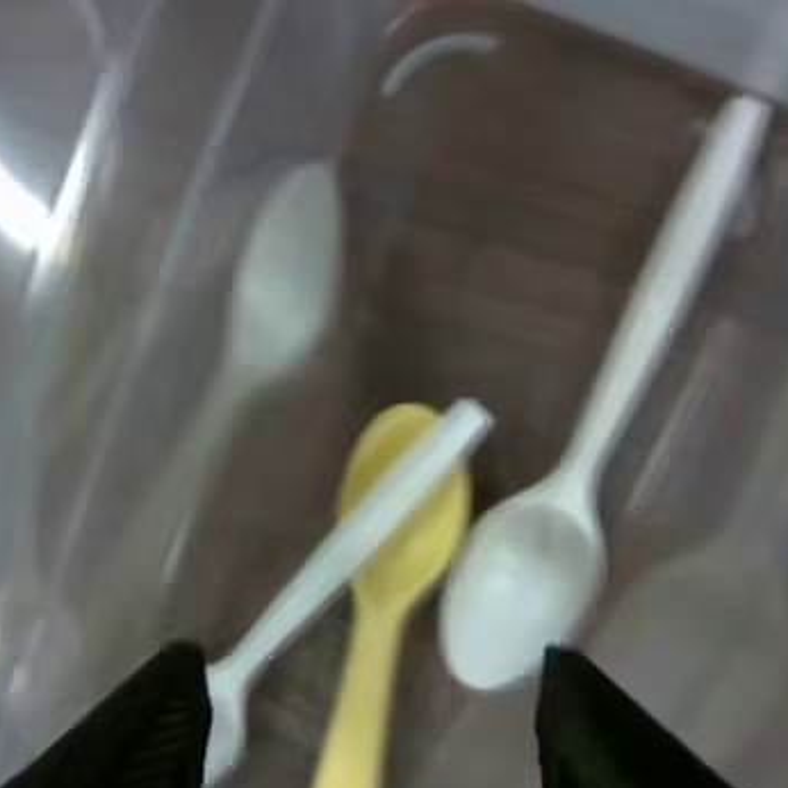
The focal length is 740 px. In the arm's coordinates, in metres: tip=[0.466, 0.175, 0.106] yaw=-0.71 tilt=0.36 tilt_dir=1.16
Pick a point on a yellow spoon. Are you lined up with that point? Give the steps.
Yellow spoon: pixel (390, 547)
Where the gripper would land: (416, 507)
Error right in the picture ≈ -0.007 m
Error up in the picture ≈ -0.012 m
Picture right, in the arm's axes = (cos(yaw), sin(yaw)) = (cos(-0.71), sin(-0.71)) = (0.758, -0.652)
Picture up, in the arm's axes = (-sin(yaw), cos(yaw)) = (0.652, 0.758)
Move = error right · picture right + error up · picture up = -0.007 · (0.758, -0.652) + (-0.012) · (0.652, 0.758) = (-0.013, -0.005) m
Goal = tip + move = (0.466, 0.175) + (-0.013, -0.005) = (0.453, 0.170) m
Length of the move = √((-0.013)² + (-0.005)²) = 0.014 m
Lined up (within 0.02 m)? 0.014 < 0.02, so yes
